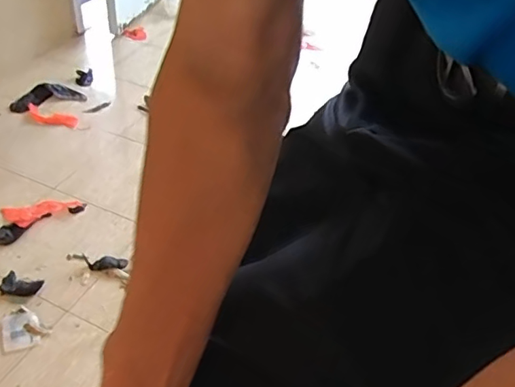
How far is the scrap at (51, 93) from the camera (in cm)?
172.7
